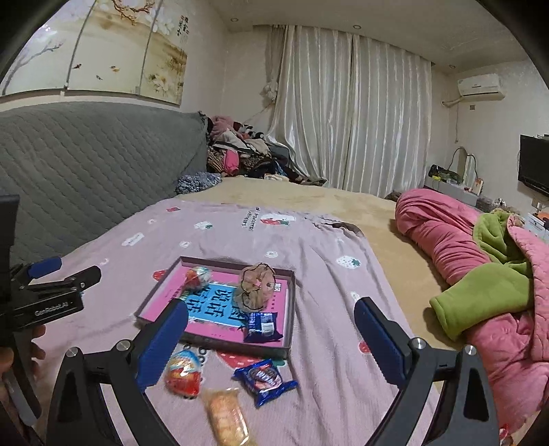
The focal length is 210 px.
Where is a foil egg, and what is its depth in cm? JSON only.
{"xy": [198, 276], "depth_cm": 44.5}
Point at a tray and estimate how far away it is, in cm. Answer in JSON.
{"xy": [290, 308], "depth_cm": 42.8}
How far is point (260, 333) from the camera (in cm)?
34.5
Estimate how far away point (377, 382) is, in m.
0.259
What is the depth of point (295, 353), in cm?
32.7
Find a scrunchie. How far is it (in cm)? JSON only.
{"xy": [255, 286], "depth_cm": 43.9}
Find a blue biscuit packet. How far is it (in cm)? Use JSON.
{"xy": [262, 325], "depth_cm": 35.9}
